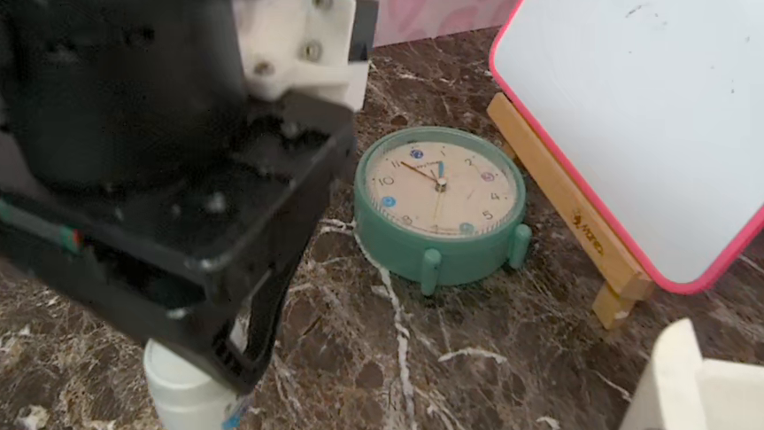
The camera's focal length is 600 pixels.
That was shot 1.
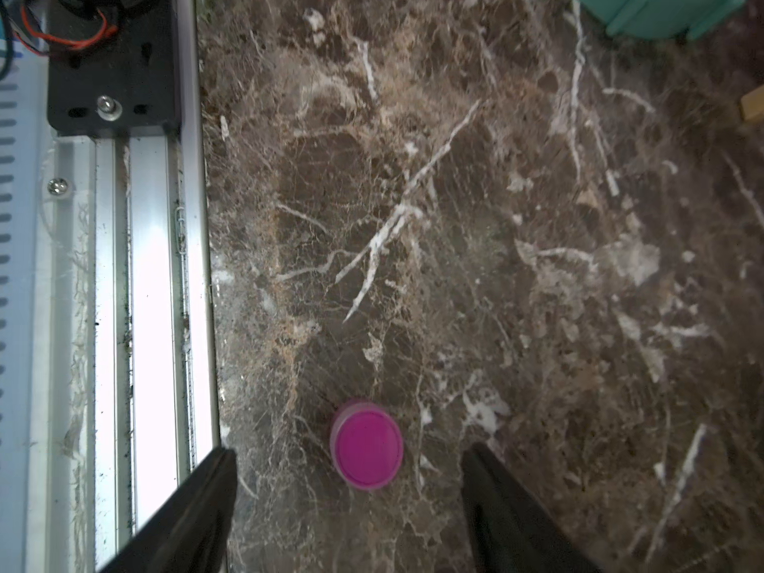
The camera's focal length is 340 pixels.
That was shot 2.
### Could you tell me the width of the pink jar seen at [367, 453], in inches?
Roughly 1.4 inches

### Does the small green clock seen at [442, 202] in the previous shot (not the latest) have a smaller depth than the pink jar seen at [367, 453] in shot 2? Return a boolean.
False

